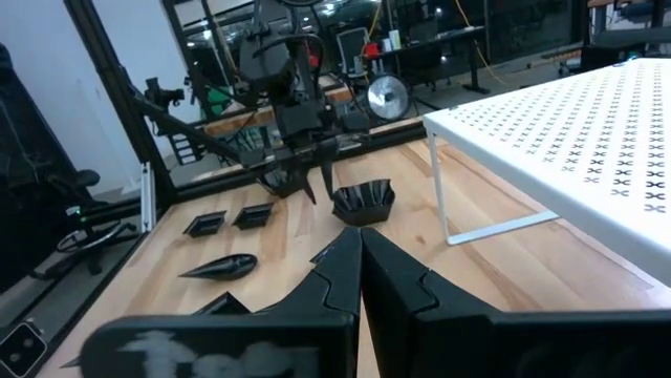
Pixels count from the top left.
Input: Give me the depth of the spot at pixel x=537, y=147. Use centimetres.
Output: Around 21.5 centimetres.
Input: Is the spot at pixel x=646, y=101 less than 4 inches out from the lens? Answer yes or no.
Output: No.
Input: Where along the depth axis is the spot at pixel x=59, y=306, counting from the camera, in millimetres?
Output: Around 2132 millimetres.
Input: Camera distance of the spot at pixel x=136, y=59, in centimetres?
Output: Around 352.8 centimetres.
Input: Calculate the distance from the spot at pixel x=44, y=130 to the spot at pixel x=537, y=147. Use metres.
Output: Around 4.212 metres.
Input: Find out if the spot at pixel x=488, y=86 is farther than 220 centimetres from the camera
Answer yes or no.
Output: Yes.
